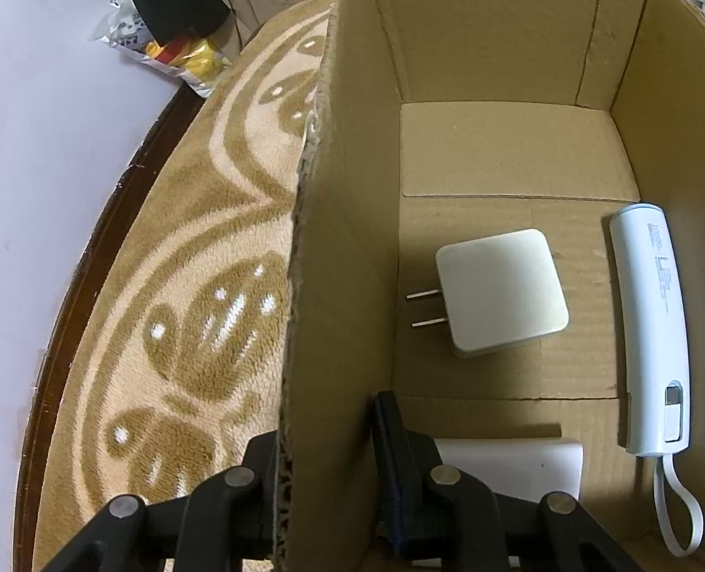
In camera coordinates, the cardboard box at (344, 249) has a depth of 100 mm.
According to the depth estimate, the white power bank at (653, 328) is 120 mm from the camera.
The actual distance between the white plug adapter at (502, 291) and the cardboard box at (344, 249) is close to 78 mm.
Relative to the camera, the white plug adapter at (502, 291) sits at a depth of 146 mm.
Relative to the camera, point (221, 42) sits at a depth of 797 mm.
